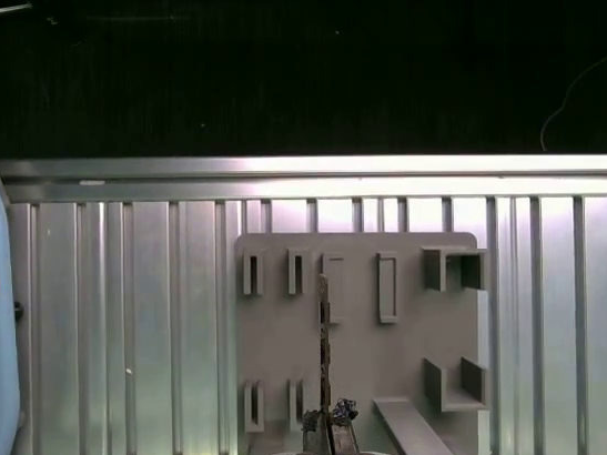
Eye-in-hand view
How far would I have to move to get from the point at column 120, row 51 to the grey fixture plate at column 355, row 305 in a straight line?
1074 millimeters
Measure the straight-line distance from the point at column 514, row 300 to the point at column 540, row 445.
132 millimeters
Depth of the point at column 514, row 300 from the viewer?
386 millimeters
